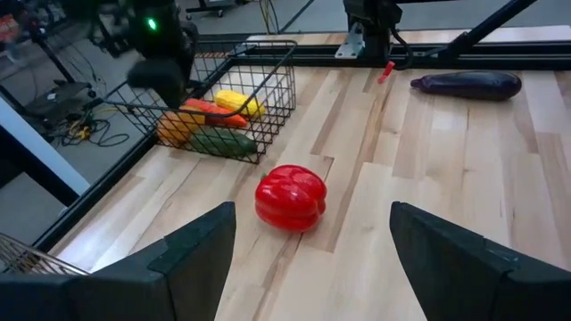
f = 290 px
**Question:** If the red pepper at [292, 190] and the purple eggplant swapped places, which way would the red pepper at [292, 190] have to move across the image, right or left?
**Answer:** right

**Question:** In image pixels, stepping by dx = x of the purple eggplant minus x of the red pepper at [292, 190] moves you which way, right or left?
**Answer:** right

